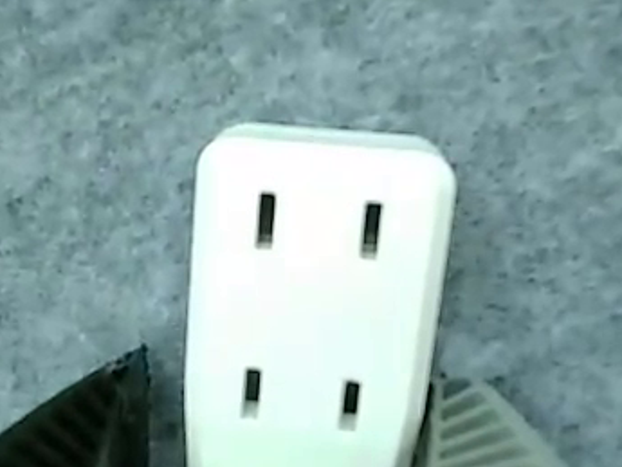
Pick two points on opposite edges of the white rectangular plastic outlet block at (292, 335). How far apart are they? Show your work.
Actual span ≈ 3.1 cm
Endpoints: (188, 327), (433, 346)
Span in pixels = √((433 − 188)² + (346 − 327)²) = 246 px
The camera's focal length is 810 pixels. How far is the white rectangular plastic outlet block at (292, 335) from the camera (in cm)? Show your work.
Distance from the camera = focal length × actual span / span in pixels = 810 × 3.1 / 246 = 10.2 cm
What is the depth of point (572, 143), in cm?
10.7
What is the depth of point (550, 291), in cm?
11.4
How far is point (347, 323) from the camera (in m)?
0.101
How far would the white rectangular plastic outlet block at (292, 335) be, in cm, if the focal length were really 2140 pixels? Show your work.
Distance from the camera = focal length × actual span / span in pixels = 2140 × 3.1 / 246 = 27.0 cm
